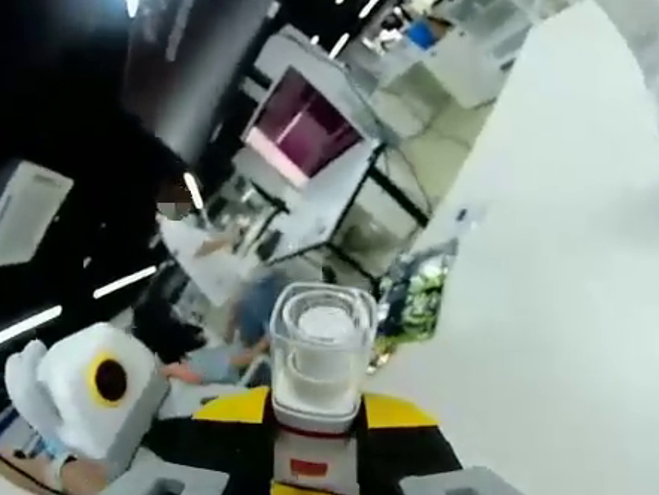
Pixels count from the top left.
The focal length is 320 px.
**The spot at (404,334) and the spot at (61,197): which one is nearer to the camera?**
The nearer one is the spot at (404,334).

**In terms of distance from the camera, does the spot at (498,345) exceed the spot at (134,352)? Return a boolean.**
True

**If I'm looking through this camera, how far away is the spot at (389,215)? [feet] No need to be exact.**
7 feet, roughly.

